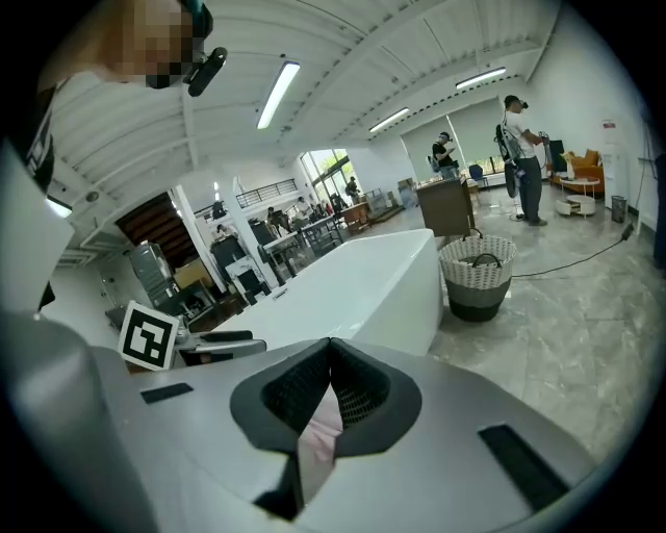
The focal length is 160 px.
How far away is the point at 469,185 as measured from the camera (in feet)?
7.495

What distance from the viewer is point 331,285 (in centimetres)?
113.3

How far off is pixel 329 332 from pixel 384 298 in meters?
0.747

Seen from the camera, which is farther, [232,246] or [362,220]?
[362,220]

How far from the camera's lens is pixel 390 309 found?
1.537ft

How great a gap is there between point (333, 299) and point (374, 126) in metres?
4.562

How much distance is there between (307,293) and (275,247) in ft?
7.638

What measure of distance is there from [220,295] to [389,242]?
10.560 feet

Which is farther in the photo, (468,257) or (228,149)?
(228,149)

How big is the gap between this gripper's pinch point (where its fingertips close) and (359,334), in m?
0.308

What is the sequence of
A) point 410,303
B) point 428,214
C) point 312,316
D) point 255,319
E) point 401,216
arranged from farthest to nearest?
1. point 401,216
2. point 428,214
3. point 312,316
4. point 255,319
5. point 410,303

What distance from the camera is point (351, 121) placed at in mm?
3197

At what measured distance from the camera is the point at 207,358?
15.2 cm

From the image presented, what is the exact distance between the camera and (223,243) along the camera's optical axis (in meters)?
2.746

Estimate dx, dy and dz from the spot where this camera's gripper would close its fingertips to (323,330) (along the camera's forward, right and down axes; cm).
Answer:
(94.0, -6.2, 40.7)

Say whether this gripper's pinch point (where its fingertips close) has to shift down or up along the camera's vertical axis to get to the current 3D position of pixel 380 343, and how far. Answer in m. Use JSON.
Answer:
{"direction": "down", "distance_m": 0.184}

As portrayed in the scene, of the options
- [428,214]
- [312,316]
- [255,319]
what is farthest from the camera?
[428,214]

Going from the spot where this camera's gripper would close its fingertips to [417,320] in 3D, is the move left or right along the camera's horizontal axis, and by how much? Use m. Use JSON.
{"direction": "right", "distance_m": 0.374}

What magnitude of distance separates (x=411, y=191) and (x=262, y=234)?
473.2cm

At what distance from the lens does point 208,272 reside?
8.269 feet

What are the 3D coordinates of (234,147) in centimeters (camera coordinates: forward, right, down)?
(240.7, -195.7, -233.4)

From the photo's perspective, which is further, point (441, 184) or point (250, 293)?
point (441, 184)

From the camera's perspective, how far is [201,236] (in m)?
3.152

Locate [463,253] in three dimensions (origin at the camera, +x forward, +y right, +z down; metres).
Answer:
(0.854, 0.850, -0.071)

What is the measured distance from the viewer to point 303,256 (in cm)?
329.1

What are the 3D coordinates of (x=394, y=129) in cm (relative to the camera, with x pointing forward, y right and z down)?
(410.5, 206.2, -449.7)

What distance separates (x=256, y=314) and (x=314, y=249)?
3.004 meters
